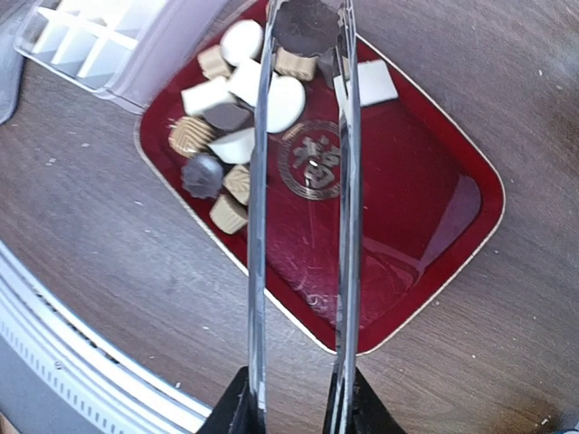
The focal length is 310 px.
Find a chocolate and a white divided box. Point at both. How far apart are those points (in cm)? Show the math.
Chocolate: pixel (202, 174), depth ≈ 19.6 cm
White divided box: pixel (87, 40), depth ≈ 19.1 cm
Difference across the image ≈ 16.8 cm
Depth difference = 19.6 - 19.1 = 0.5 cm
Straight-line distance = sqrt(difference across the image^2 + depth difference^2) = sqrt(16.8^2 + 0.5^2) = 16.8 cm
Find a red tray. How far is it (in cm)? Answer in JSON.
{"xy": [432, 190], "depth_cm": 19.9}
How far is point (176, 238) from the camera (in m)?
0.222
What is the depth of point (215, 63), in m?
0.192
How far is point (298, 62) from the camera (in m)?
0.186
